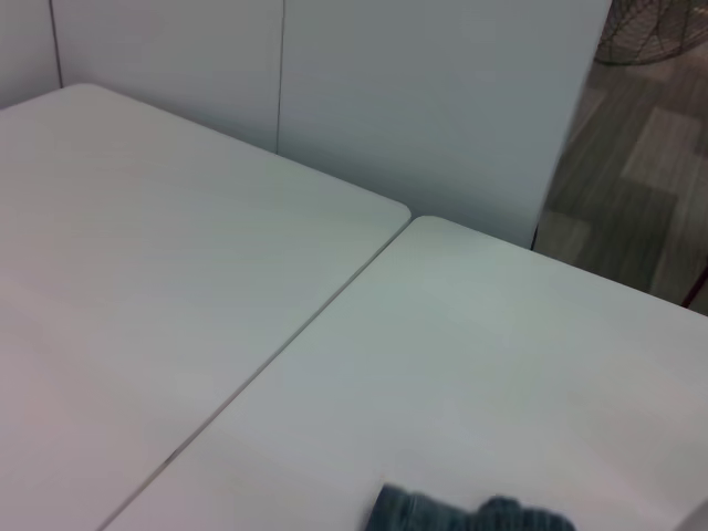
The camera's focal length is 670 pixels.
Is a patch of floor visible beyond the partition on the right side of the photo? Yes, a patch of floor can be seen there.
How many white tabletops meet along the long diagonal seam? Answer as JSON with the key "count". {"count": 2}
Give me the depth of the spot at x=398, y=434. 0.579 meters
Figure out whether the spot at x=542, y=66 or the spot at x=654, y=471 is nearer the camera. the spot at x=654, y=471
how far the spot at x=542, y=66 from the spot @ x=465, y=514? 0.507 meters
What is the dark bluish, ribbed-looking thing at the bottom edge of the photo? It is a piece of gathered fabric, seen only in part.
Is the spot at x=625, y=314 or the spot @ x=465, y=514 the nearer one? the spot @ x=465, y=514
